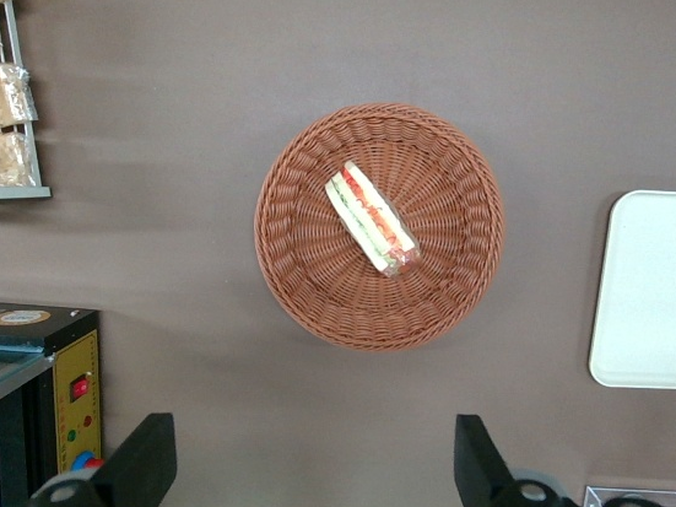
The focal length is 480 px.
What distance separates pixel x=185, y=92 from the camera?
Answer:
599 mm or so.
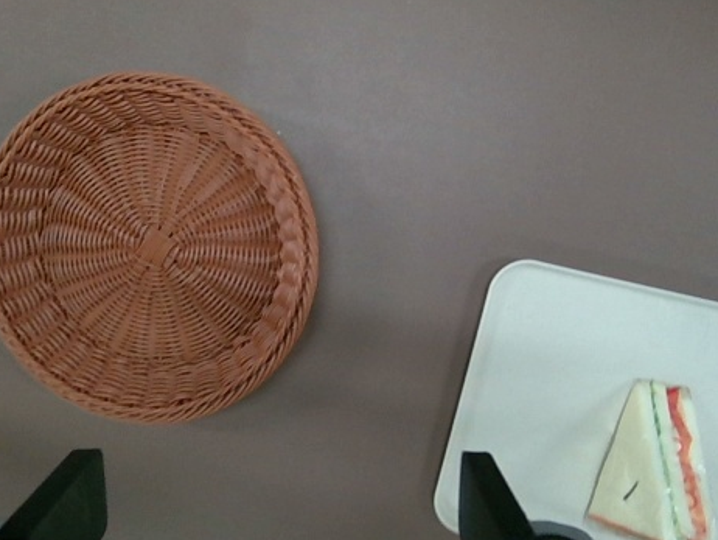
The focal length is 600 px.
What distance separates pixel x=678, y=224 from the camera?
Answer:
547 mm or so.
